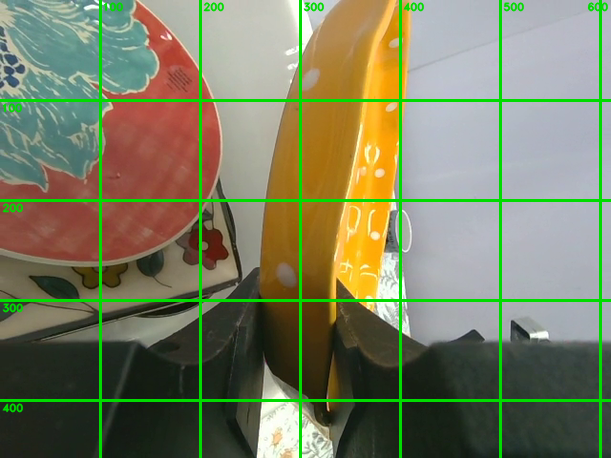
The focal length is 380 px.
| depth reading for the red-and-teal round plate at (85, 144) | 25.7 centimeters |
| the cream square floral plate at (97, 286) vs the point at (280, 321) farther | the cream square floral plate at (97, 286) |
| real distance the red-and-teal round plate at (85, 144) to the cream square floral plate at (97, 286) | 10.0 centimeters |
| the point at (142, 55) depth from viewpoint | 28.9 centimeters |
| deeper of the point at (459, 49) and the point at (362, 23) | the point at (459, 49) |
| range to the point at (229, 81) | 33.0 centimeters |
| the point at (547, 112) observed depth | 67.8 centimeters |
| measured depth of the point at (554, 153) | 67.6 centimeters |
